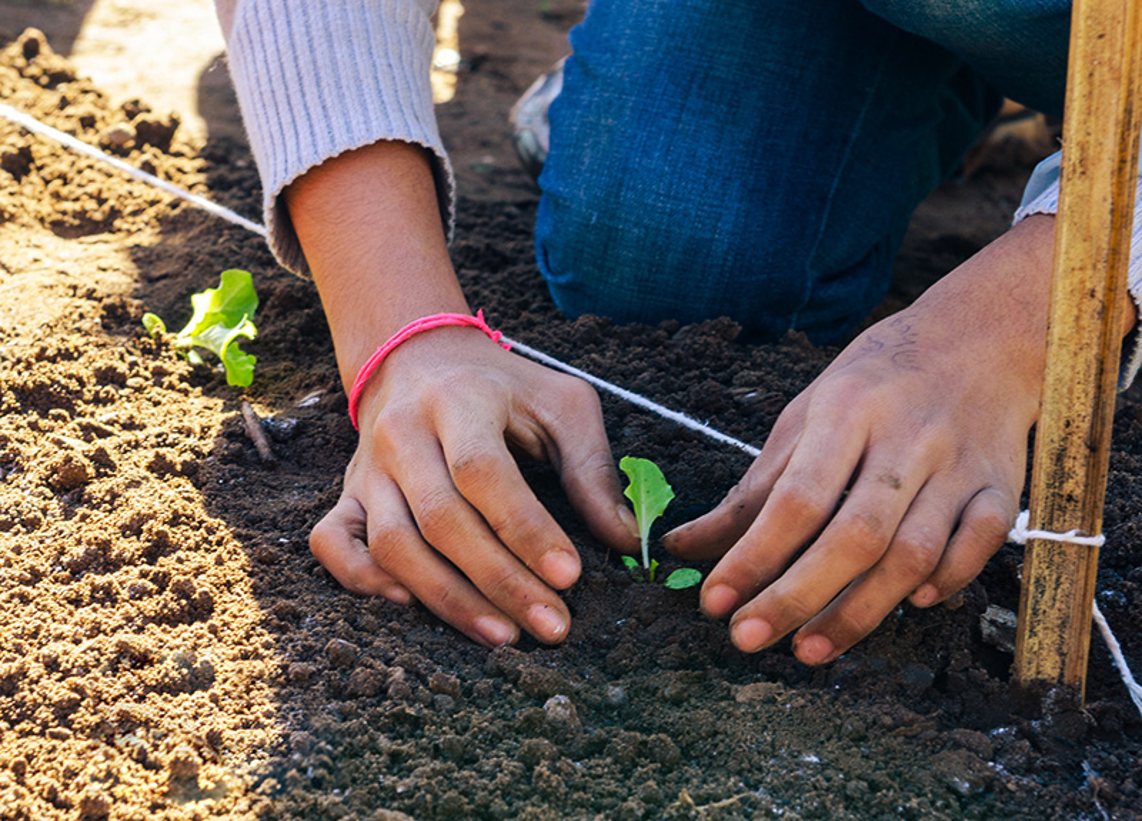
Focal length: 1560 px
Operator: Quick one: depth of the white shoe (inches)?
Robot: 36.0 inches
